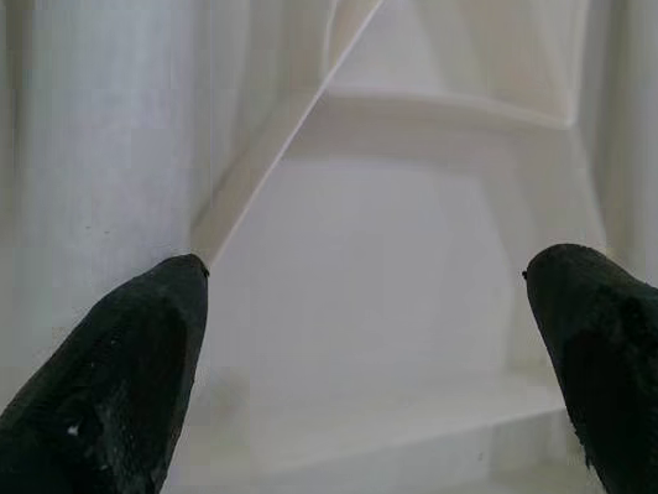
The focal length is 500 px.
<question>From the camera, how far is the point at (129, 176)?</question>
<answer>92 millimetres.</answer>
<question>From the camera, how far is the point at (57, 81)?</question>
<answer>90 millimetres.</answer>
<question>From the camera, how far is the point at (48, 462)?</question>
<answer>57 millimetres.</answer>
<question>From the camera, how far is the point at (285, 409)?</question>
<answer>148 millimetres.</answer>
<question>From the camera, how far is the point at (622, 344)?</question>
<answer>70 millimetres.</answer>
